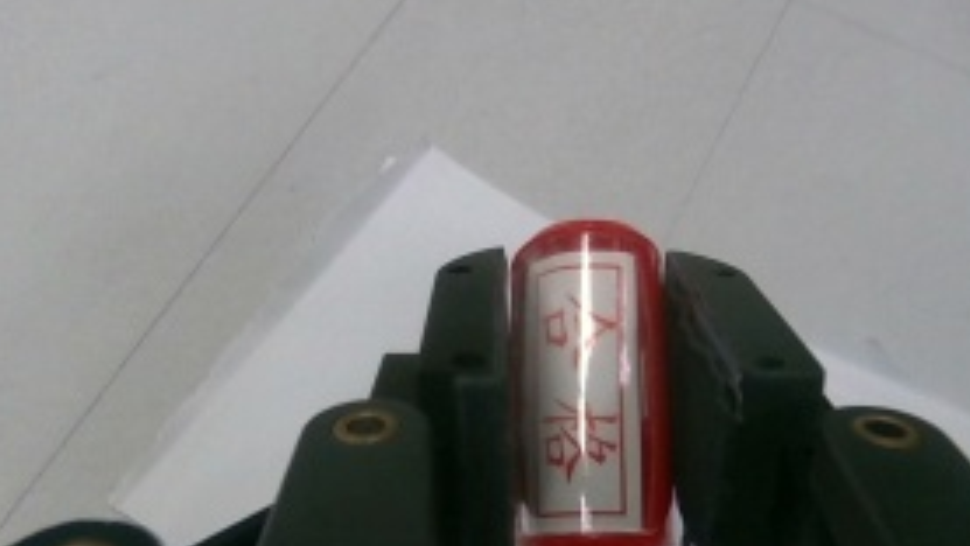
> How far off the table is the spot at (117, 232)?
Measured up from the table, the spot at (117, 232) is at 0 millimetres.
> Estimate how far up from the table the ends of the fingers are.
To bring its tips level with the table, the hand must descend 57 millimetres.
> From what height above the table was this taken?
The lens's height over the table is 156 millimetres.
